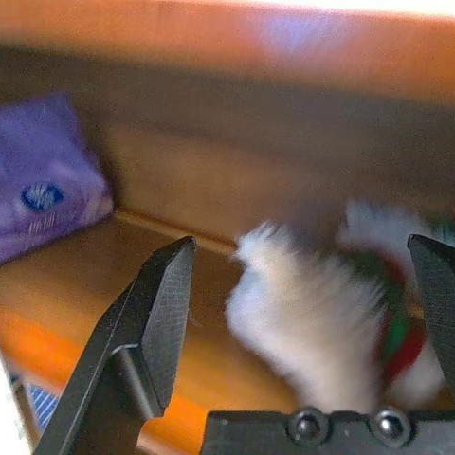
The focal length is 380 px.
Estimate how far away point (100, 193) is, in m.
0.324
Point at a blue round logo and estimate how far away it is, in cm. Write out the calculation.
Position in the image: (32, 204)
Edges: (41, 183), (44, 211)
Size in pixels = sqrt((44 - 41)^2 + (211 - 183)^2) = 28 px
Actual size: about 2.1 cm
Depth = focal length * actual size / size in pixels = 380 * 2.1 / 28 = 28.5 cm
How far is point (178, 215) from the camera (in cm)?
32.7
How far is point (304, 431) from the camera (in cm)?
6.3
